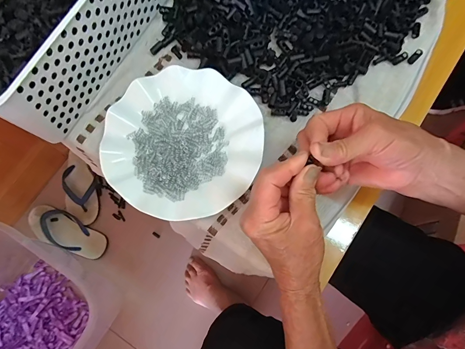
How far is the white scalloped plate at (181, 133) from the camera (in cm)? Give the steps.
Edges: (99, 145), (264, 144)
Real span ≈ 19.5 cm
Apparent span = sqrt((264 - 99)^2 + (145 - 144)^2) = 165 px
Focal length ≈ 300 px
Depth = focal length * real span / apparent span = 300 * 19.5 / 165 = 35.5 cm
